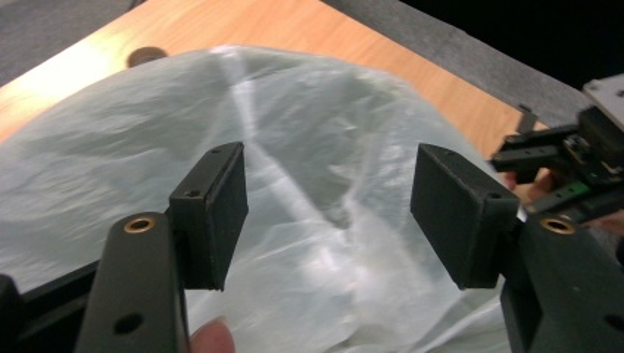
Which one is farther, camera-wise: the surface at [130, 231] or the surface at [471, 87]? The surface at [471, 87]
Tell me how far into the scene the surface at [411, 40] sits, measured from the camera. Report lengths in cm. Around 137.4 cm
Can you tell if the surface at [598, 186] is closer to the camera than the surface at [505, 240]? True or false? False
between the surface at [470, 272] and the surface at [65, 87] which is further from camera The surface at [65, 87]
